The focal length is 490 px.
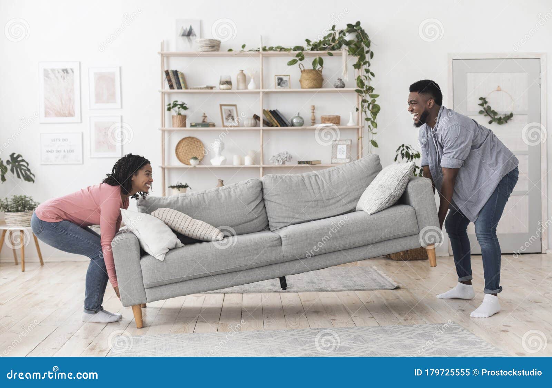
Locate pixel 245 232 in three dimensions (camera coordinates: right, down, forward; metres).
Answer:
(-0.20, 0.26, 3.29)

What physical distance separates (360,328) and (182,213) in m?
1.26

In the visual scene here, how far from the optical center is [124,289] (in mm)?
2676

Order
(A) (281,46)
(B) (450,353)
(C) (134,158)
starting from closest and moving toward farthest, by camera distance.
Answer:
(B) (450,353) < (C) (134,158) < (A) (281,46)

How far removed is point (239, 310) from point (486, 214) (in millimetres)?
1571

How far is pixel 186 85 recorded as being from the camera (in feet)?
16.0

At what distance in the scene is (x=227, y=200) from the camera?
330 cm

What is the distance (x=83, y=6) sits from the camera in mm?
4902

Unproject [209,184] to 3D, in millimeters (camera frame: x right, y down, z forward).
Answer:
(-672, -94, 5008)

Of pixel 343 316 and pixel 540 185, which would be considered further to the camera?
pixel 540 185

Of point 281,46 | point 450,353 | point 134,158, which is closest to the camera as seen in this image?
point 450,353

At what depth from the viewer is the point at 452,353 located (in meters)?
2.20

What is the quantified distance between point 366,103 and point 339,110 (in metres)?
0.28

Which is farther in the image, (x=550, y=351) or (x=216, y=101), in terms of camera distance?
(x=216, y=101)

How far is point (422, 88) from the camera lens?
2941mm

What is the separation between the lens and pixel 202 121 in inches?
195

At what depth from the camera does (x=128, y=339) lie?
251cm

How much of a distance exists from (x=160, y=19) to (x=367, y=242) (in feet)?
10.9

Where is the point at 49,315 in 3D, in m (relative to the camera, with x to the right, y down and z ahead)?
(-1.37, 0.73, 2.99)

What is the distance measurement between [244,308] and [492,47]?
3.68 m

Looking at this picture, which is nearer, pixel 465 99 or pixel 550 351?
pixel 550 351

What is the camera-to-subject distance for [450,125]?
9.20ft

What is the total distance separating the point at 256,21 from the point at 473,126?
2.82 metres
